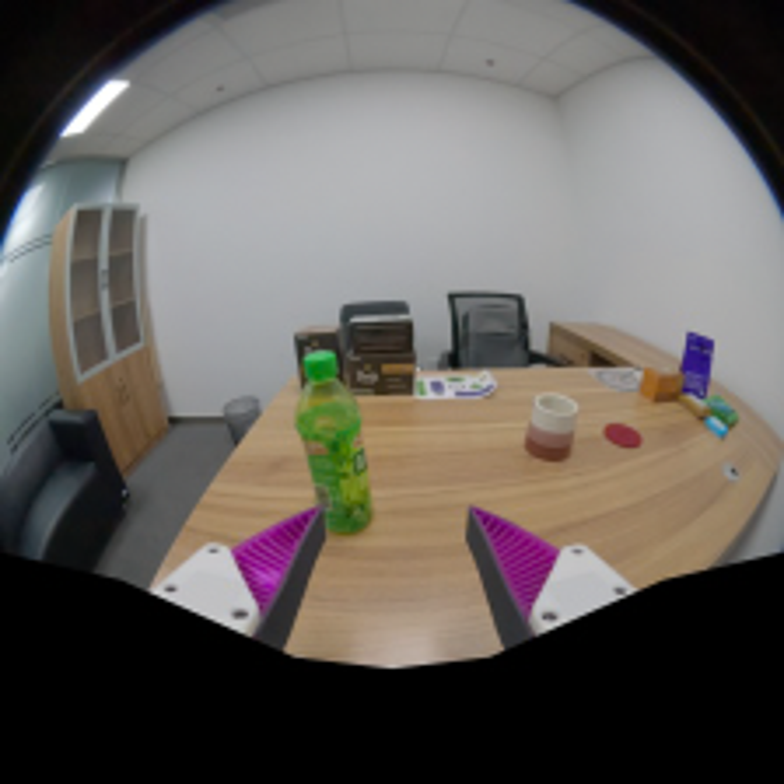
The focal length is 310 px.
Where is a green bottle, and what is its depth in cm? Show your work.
Position in the image: (334, 446)
Edges: (305, 446), (361, 438)
Size in pixels = sqrt((361 - 305)**2 + (446 - 438)**2) = 57 px
Physical size ~ 5.2 cm
Distance from the camera = focal length * physical size / size in pixels = 310 * 5.2 / 57 = 28.3 cm
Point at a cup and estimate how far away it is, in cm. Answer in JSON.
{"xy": [554, 425], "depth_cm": 39.5}
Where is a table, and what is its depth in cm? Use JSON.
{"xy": [439, 491], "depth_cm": 38.3}
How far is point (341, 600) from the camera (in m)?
0.235
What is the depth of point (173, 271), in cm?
171.4
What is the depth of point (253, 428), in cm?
55.7
